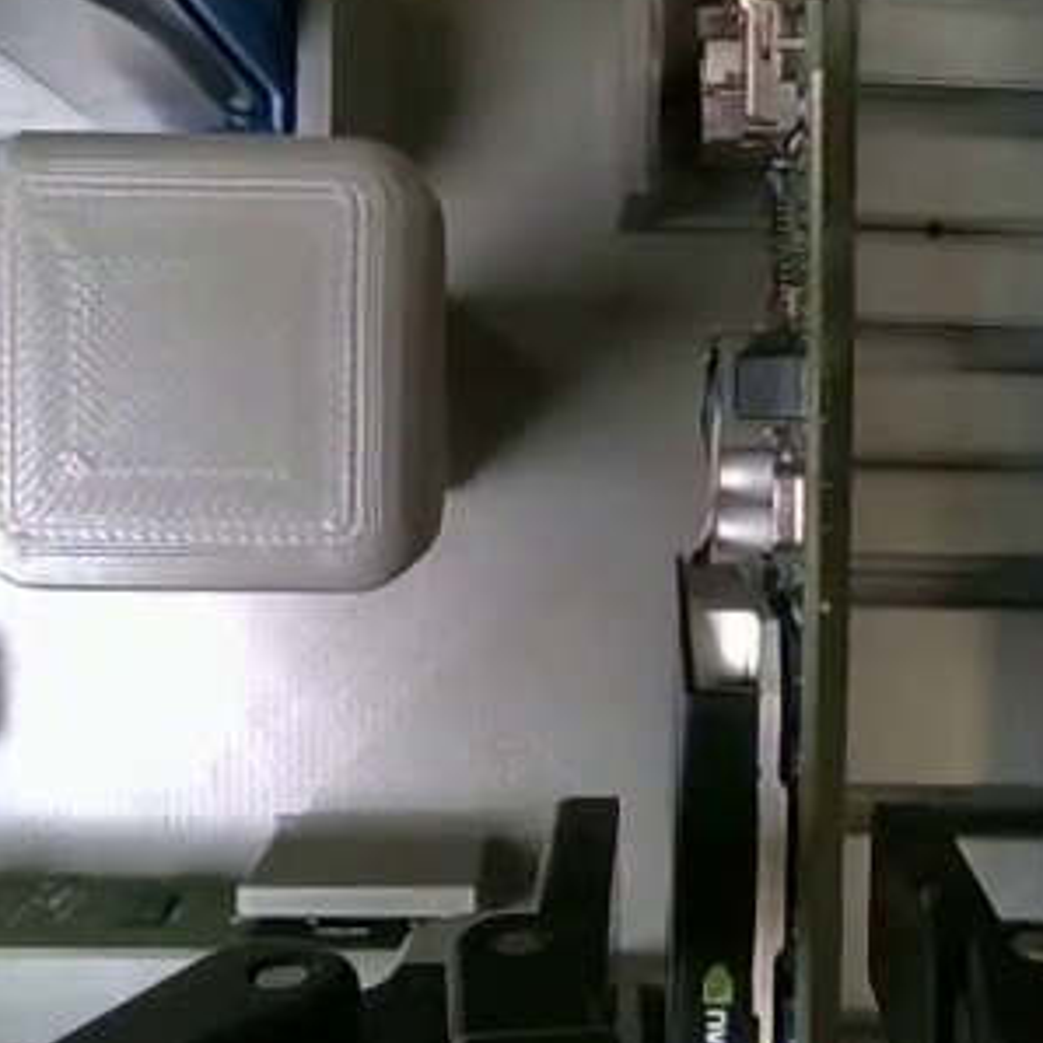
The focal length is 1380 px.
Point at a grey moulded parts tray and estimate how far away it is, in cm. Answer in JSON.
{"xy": [204, 313], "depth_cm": 8.4}
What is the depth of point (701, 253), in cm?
22.7
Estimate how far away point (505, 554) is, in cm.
22.7
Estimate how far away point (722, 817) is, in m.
0.15
